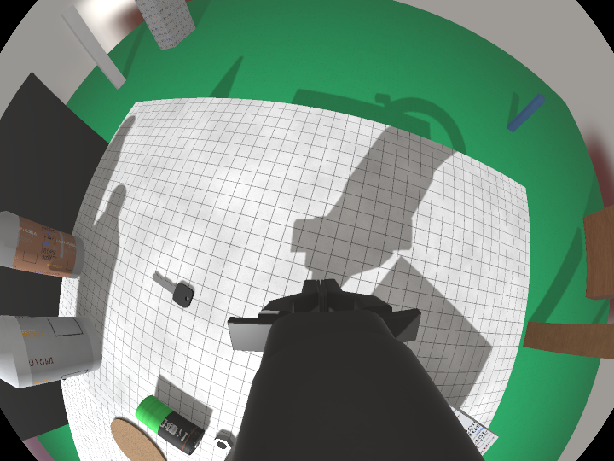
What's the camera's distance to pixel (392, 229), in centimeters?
17.7 cm
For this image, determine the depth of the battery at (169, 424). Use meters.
0.110 m
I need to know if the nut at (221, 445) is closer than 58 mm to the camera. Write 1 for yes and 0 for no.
0
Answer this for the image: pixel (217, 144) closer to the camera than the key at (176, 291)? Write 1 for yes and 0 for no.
0
